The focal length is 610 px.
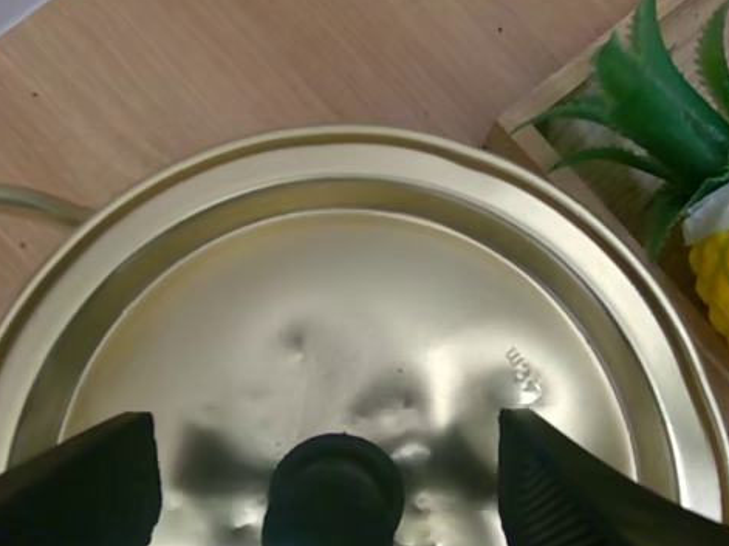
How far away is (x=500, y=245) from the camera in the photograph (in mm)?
141

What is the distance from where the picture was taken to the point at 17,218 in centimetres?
21.8

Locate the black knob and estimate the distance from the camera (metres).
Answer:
(335, 518), 0.102 metres

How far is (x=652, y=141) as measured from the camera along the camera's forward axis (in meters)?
0.16

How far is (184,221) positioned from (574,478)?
0.330 ft

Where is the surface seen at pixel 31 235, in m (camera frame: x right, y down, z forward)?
(-0.117, -0.013, 0.217)

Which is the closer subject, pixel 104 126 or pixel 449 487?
pixel 449 487

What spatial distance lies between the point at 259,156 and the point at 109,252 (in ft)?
0.13

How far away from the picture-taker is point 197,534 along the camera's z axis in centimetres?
12.9

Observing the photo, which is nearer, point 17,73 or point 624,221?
point 624,221

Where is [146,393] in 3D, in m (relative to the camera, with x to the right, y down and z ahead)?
(-0.049, 0.027, 0.138)

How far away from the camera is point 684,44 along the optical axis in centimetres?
21.1

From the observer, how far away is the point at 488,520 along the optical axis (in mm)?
128

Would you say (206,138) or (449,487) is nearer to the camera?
(449,487)

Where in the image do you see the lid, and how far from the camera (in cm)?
(350, 336), 13.6 cm

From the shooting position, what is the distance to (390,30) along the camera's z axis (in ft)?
0.74

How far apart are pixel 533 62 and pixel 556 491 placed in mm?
179

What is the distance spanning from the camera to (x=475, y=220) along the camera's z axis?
0.463ft

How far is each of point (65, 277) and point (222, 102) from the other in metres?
0.11
